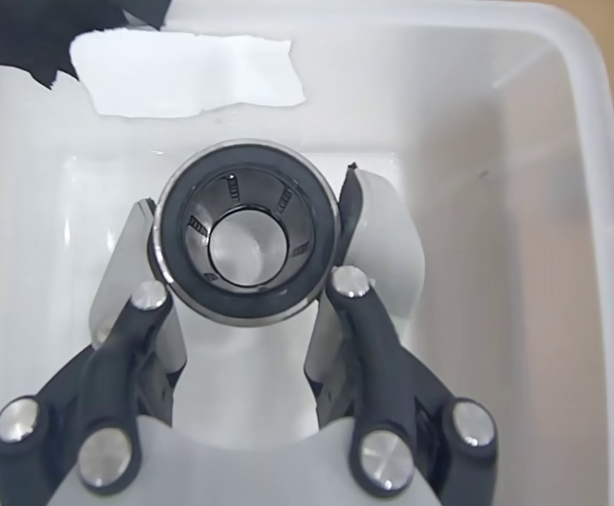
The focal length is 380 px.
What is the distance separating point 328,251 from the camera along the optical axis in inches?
4.26

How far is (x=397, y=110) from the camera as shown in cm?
14.7

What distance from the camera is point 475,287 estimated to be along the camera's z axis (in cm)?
15.0

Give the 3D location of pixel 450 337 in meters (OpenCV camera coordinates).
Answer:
(0.059, 0.035, 0.170)

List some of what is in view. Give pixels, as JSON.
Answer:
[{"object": "clear tub", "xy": [587, 179]}, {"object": "black ring", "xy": [248, 231]}]

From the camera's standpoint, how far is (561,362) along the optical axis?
11.2 cm

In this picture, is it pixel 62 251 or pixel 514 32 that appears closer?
pixel 514 32

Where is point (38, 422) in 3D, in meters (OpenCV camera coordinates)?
(-0.048, 0.031, 0.065)

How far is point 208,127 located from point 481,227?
11.7 cm

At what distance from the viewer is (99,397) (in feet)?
0.22

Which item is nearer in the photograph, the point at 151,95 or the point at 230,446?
the point at 151,95

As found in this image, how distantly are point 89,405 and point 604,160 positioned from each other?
0.429 ft

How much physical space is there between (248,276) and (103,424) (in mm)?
112

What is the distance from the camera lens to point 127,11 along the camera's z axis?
3.10 inches

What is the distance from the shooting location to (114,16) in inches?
3.20

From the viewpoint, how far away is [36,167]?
16.4 cm

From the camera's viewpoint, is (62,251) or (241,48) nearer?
(241,48)

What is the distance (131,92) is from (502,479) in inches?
7.25
